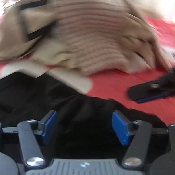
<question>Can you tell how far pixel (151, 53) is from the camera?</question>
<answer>The camera sees pixel (151, 53) at a depth of 41.2 cm.</answer>
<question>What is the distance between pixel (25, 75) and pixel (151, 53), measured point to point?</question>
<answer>The real-world distance between pixel (25, 75) and pixel (151, 53) is approximately 31.8 cm.</answer>
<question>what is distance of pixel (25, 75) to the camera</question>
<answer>Pixel (25, 75) appears at a camera distance of 28.5 cm.</answer>
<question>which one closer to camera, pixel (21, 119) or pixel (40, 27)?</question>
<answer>In this photo, of pixel (21, 119) and pixel (40, 27), the one closer to the camera is pixel (21, 119).</answer>
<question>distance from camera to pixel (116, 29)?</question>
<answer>From the lens, pixel (116, 29) is about 37.0 cm away.</answer>
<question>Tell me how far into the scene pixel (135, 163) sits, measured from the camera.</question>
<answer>The distance from the camera to pixel (135, 163) is 6.2 cm.</answer>
